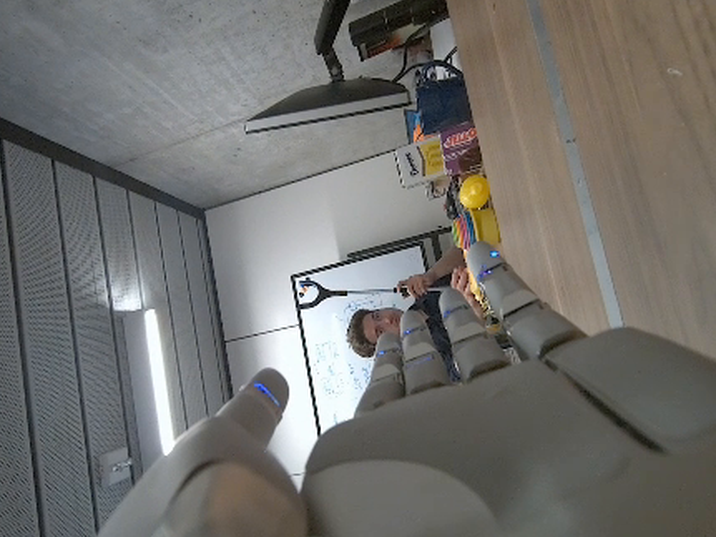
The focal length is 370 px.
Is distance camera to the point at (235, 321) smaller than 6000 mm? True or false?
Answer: true
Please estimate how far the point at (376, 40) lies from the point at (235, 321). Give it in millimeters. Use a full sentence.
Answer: The point at (376, 40) and the point at (235, 321) are 2197 mm apart.
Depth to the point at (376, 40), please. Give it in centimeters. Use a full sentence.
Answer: The point at (376, 40) sits 73.5 cm from the camera.
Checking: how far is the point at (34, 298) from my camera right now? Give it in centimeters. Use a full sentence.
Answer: Along the camera's viewing axis, the point at (34, 298) is 142.8 cm out.
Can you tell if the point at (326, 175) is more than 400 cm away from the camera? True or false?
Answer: false
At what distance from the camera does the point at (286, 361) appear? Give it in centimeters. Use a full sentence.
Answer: In camera coordinates, the point at (286, 361) has a depth of 244.7 cm.
